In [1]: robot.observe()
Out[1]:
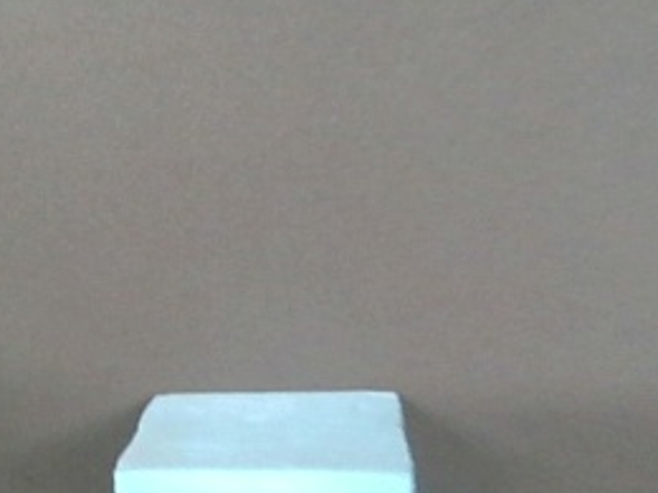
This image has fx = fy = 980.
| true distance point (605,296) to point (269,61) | 10.1 centimetres |
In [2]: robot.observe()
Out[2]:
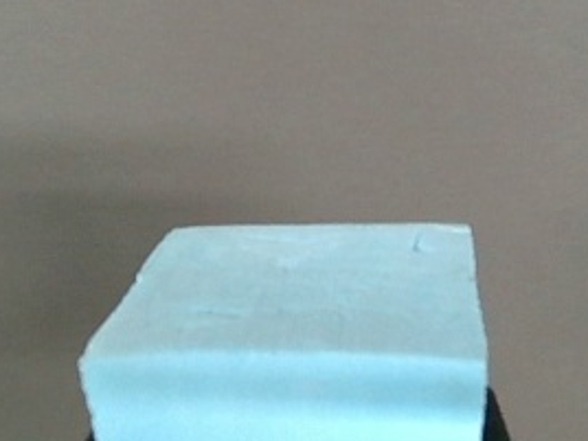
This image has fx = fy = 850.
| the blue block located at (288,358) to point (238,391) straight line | 0.9 centimetres |
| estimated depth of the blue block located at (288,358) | 12.0 centimetres |
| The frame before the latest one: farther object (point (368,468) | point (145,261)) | Point (145,261) |
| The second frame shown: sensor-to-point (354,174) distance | 40.1 centimetres |
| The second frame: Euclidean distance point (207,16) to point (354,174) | 10.0 centimetres |
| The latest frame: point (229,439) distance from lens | 12.4 centimetres |
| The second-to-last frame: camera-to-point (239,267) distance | 24.4 centimetres |
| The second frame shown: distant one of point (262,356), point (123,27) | Point (123,27) |
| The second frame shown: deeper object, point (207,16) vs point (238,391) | Point (207,16) |
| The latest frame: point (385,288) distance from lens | 14.2 centimetres |
